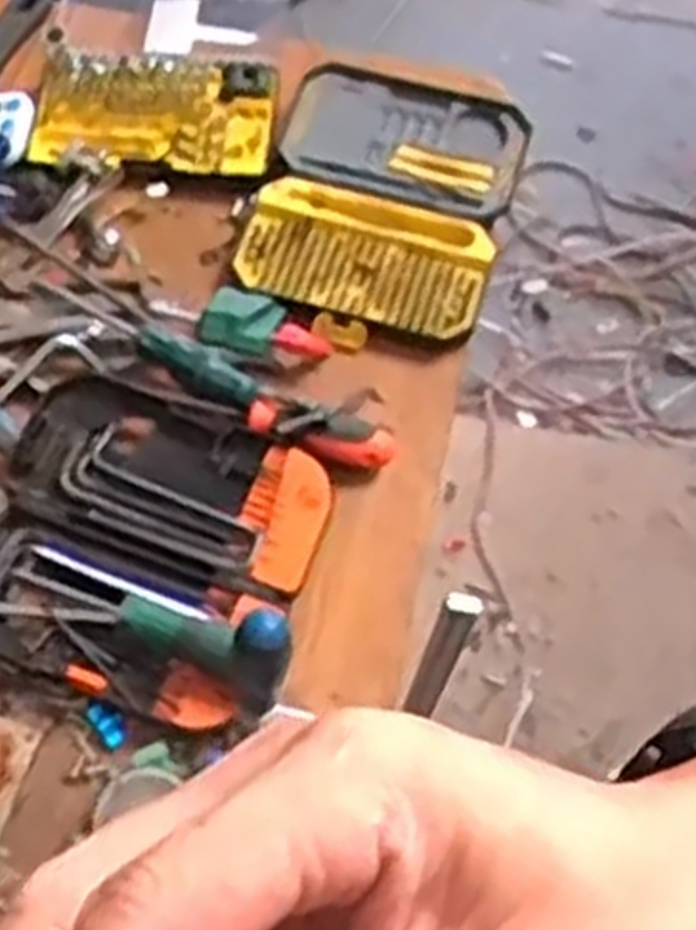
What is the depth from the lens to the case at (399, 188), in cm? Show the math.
Edge pixels: (424, 82), (354, 320)
Actual size across the view ≈ 19.0 cm
Size in the image = sqrt((424 - 354)^2 + (320 - 82)^2) = 248 px
Focal length ≈ 1380 px
Distance from the camera = focal length * actual size / size in the image = 1380 * 19.0 / 248 = 105.7 cm
